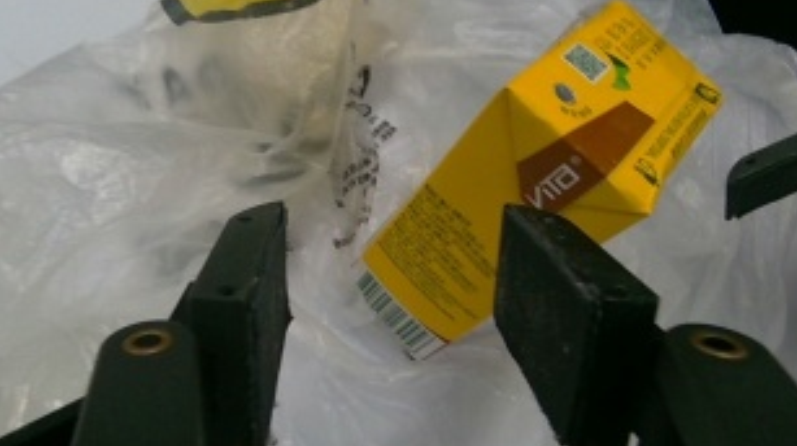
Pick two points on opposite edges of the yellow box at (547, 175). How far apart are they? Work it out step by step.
True size ≈ 11.5 cm
Opposite edges: (385, 320), (682, 56)
Size in the image = sqrt((682 - 385)^2 + (320 - 56)^2) = 397 px
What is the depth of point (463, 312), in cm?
16.8
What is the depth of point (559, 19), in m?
0.270
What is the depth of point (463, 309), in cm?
16.7
